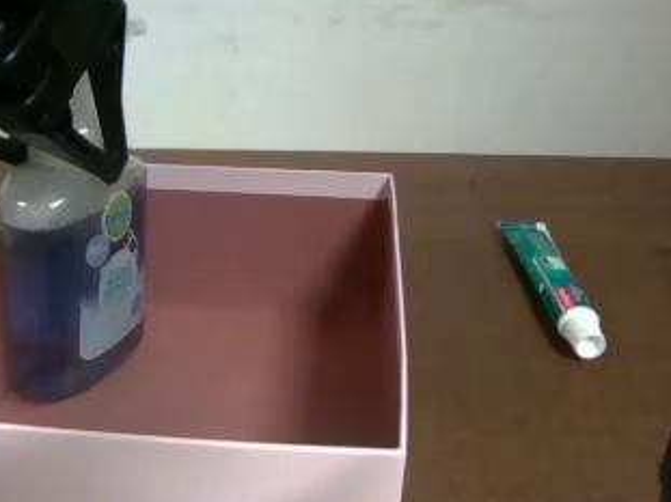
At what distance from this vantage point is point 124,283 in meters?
0.34

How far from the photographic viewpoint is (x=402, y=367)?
0.24m

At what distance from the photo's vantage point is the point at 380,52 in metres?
0.58

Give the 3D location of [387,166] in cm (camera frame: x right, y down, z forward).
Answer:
(4.4, -7.3, 60.5)

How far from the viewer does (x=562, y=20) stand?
57.0 centimetres

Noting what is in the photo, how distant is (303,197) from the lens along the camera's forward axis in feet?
1.23

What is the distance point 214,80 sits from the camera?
595 mm

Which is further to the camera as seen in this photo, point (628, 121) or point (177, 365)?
point (628, 121)

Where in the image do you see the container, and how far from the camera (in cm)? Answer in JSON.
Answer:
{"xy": [124, 487], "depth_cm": 21.9}

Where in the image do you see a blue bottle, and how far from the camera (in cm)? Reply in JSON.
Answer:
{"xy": [74, 294], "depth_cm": 31.5}

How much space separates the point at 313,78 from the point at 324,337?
0.910 feet

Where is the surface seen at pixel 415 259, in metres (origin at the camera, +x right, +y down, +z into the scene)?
(0.053, 0.005, 0.475)

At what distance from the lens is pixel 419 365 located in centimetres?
38.4

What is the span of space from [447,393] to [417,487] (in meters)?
0.07

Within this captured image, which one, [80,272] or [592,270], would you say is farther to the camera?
[592,270]

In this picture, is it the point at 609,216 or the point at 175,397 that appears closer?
the point at 175,397

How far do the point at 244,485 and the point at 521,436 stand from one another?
6.76 inches

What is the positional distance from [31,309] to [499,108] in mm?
434

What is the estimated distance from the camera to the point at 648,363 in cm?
39.3
